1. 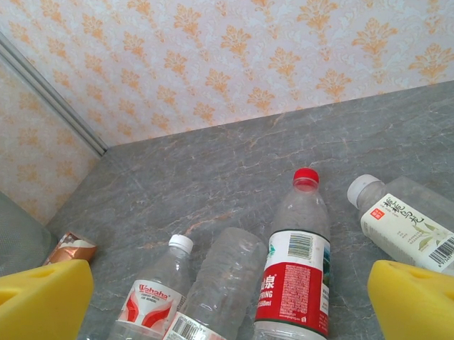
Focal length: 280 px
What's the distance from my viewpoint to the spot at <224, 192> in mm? The camera is 472 mm from the spot at <224, 192>.
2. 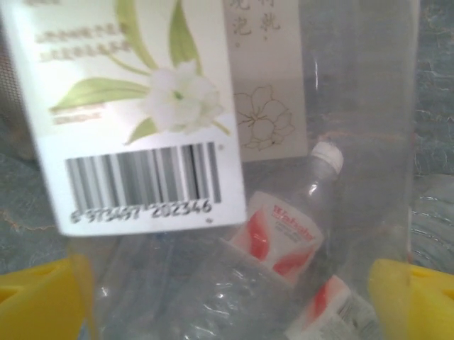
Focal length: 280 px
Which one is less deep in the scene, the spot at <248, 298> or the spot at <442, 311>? It's the spot at <442, 311>.
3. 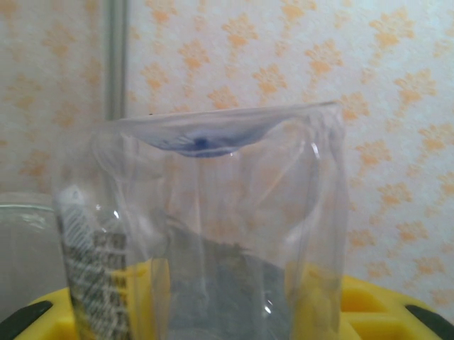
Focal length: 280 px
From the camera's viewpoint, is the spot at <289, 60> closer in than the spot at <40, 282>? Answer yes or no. no
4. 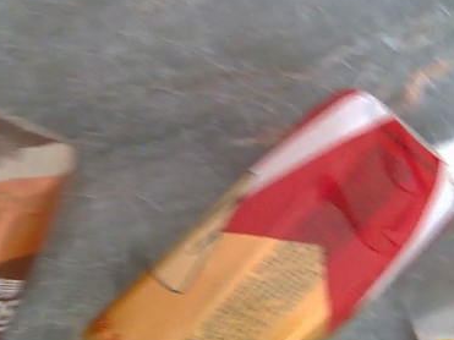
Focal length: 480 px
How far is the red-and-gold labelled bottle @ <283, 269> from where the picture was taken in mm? Depth: 161 mm.
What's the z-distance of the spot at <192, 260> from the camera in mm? The spot at <192, 260> sits about 162 mm away.
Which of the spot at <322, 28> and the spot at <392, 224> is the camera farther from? The spot at <322, 28> lies farther out.
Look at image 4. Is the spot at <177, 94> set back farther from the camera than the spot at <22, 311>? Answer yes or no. yes
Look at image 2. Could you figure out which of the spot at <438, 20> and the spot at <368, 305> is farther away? The farther one is the spot at <438, 20>.
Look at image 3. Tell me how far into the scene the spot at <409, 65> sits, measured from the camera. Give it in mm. It's 408 mm away.
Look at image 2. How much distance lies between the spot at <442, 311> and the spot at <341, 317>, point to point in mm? That's roughly 106 mm.
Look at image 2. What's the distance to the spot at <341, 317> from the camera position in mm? 155 mm or so.
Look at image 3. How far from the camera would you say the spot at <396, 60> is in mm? Roughly 410 mm.
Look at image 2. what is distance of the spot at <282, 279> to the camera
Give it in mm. Close to 188 mm.
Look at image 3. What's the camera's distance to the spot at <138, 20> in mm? Roughly 497 mm from the viewpoint.
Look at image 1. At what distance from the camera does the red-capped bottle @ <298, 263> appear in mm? Looks like 263 mm.
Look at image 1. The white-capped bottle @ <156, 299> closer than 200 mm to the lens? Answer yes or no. no
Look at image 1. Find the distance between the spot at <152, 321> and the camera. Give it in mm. It's roughly 297 mm from the lens.
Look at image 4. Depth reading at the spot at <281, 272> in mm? The depth is 161 mm.
